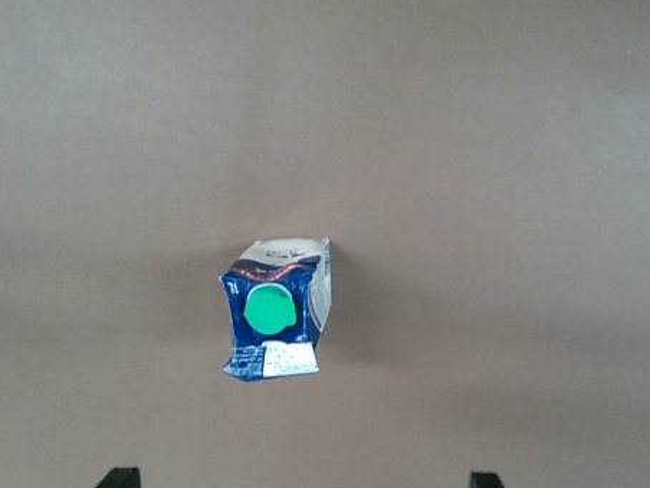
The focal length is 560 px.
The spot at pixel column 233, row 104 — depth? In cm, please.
54.7 cm
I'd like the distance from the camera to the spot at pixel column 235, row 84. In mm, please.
545 mm
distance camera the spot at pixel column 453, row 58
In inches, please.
21.0 in
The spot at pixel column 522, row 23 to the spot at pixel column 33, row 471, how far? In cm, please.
68.4 cm
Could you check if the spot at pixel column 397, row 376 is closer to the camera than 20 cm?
no
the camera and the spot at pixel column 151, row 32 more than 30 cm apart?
yes
